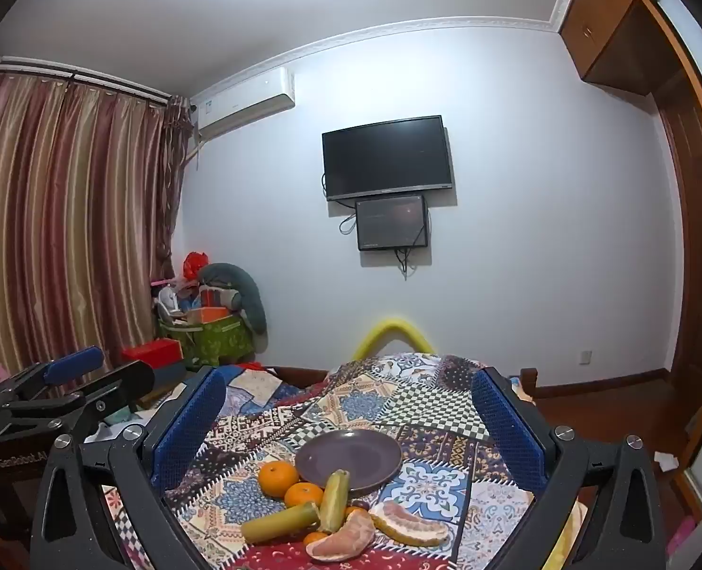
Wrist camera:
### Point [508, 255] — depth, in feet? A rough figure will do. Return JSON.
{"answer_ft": 5}

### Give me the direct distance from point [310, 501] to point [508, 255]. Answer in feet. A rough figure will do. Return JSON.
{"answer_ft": 5}

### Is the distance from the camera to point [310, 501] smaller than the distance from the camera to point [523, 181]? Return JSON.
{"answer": true}

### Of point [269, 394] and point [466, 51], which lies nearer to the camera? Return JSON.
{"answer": "point [269, 394]"}

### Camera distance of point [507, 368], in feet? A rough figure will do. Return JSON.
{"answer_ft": 5}

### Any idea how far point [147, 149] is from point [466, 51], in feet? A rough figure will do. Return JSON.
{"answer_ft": 8}

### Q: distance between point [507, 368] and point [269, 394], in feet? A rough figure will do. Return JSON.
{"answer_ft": 4}

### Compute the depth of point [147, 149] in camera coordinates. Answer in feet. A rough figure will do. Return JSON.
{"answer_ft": 6}

